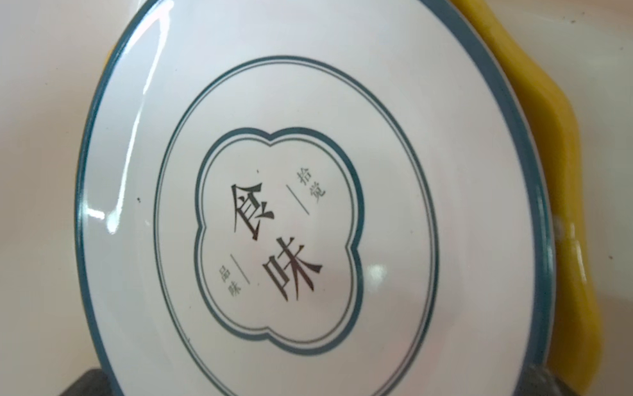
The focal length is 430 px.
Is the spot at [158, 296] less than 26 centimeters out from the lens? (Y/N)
Y
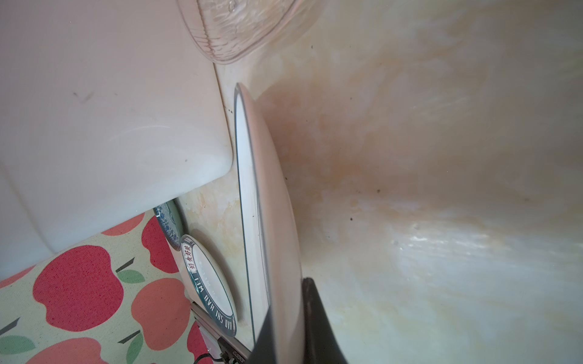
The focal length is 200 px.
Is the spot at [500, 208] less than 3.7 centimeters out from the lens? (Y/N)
N
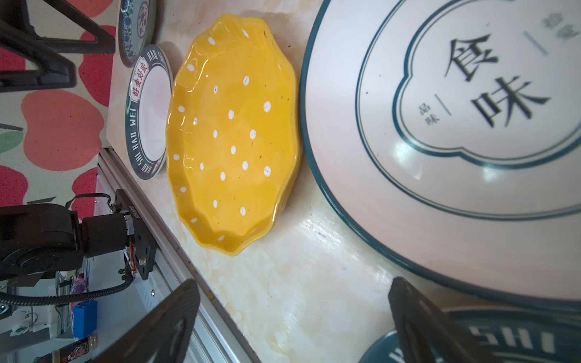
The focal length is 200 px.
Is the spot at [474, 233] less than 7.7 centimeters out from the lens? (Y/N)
N
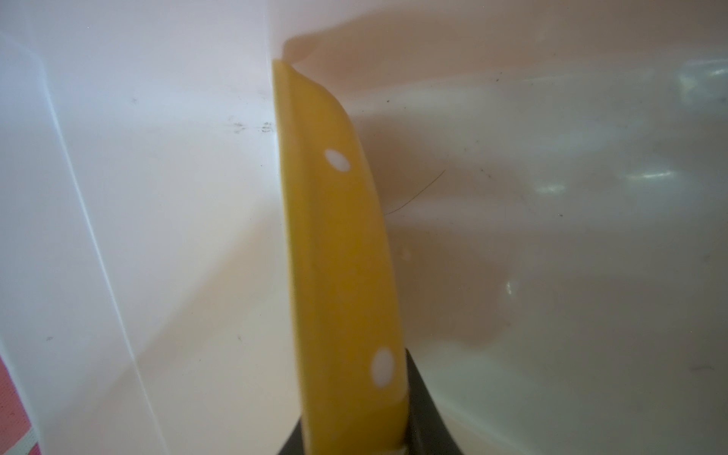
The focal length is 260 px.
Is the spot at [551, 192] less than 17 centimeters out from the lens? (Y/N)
Y
